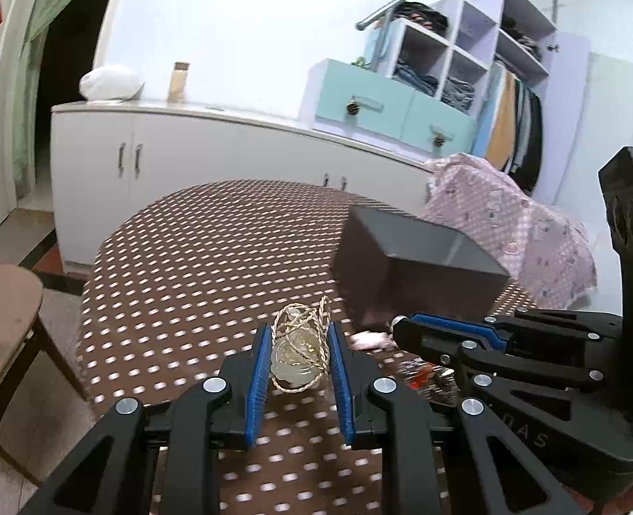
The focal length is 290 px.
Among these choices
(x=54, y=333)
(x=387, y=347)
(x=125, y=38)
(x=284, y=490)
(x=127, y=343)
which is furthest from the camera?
(x=125, y=38)

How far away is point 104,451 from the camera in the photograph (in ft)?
0.147

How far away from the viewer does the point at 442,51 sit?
0.960 meters

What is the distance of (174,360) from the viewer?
144mm

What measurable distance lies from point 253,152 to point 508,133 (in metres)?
1.149

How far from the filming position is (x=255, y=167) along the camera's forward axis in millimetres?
966

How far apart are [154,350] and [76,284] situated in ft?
4.216

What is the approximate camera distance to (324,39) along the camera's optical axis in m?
1.130

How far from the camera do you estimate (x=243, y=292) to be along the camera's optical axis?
0.216 meters

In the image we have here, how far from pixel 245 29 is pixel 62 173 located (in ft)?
3.390

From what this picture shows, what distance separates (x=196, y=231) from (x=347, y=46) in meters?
1.374

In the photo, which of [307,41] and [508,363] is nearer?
[508,363]

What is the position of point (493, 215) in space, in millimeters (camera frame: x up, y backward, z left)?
(142, -865, -610)

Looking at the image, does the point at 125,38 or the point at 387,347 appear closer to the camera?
the point at 387,347

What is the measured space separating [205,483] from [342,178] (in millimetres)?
1066

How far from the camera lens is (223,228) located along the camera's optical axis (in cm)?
29.7

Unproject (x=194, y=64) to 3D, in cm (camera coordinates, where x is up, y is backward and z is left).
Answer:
(92.3, -108.0, 56.7)

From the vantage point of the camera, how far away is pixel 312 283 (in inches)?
10.03

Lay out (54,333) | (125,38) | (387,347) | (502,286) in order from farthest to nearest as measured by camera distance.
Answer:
(125,38), (54,333), (502,286), (387,347)

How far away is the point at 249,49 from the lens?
109.8cm

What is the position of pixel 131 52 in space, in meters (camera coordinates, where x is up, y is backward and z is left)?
(1.023, -0.956, 0.900)

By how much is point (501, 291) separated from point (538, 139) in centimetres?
145.3

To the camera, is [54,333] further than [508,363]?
Yes
